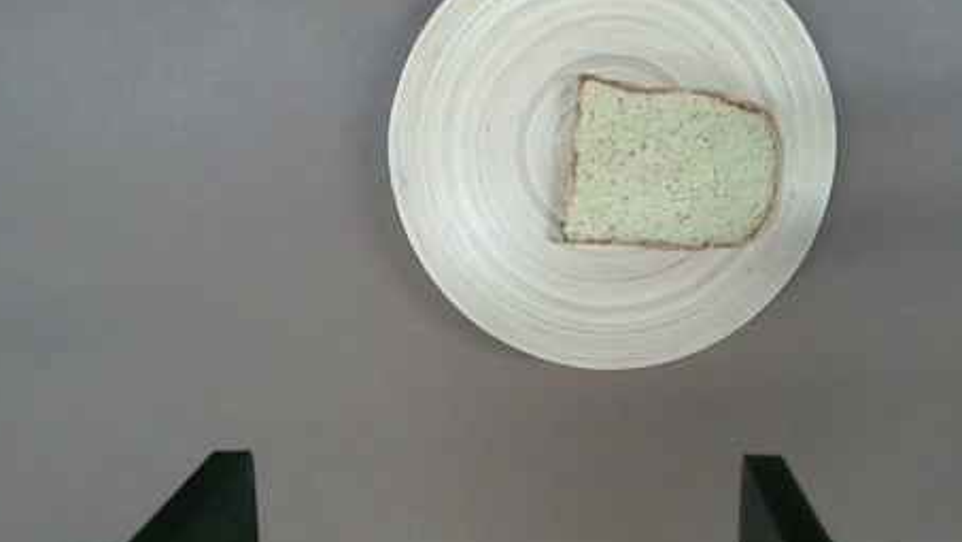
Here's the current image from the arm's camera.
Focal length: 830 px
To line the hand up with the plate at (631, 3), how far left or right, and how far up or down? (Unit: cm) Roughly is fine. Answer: right: 6 cm and up: 15 cm
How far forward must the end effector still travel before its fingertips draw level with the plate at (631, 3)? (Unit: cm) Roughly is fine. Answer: 41 cm
